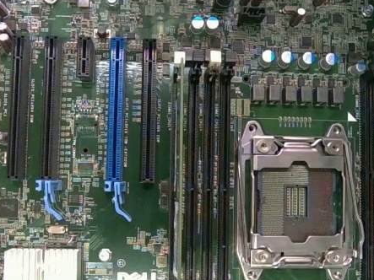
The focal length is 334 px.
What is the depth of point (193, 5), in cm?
21.9
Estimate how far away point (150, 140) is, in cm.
21.0
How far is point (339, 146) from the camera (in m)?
0.213
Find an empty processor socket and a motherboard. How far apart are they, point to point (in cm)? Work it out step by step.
Empty processor socket: pixel (297, 193), depth ≈ 21.2 cm
Motherboard: pixel (95, 244), depth ≈ 20.9 cm
Offset across the image ≈ 13.3 cm
Depth offset = 21.2 - 20.9 = 0.3 cm
Total distance = √(offset across the image² + depth offset²) = √(13.3² + 0.3²) = 13.3 cm
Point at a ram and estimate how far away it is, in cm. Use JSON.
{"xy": [175, 177], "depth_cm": 21.1}
